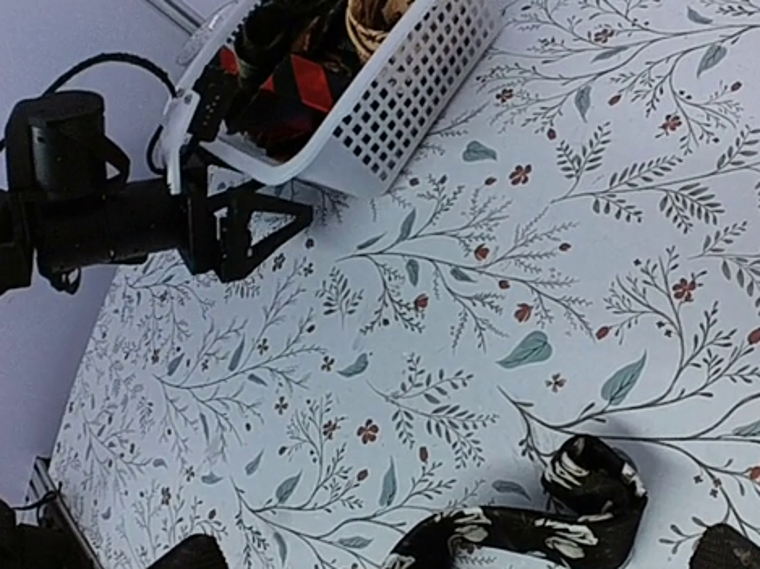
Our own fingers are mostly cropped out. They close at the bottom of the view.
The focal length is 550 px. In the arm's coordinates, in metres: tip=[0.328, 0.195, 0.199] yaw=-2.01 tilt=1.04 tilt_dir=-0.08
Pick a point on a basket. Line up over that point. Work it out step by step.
Basket: at (397, 94)
Where the gripper would land: (661, 545)
Offset right in the image ≈ -0.117 m
Offset up in the image ≈ 0.304 m
Image right, in the arm's axes = (cos(yaw), sin(yaw)) = (cos(-2.01), sin(-2.01)) = (-0.425, -0.905)
Image up, in the arm's axes = (-sin(yaw), cos(yaw)) = (0.905, -0.425)
Move = offset right × image right + offset up × image up = -0.117 × (-0.425, -0.905) + 0.304 × (0.905, -0.425) = (0.325, -0.023) m
Target = tip + move = (0.328, 0.195) + (0.325, -0.023) = (0.653, 0.172) m
Distance to move = √(0.325² + (-0.023)²) = 0.326 m
Lined up to begin with (within 0.02 m)? 0.326 ≥ 0.02, so no
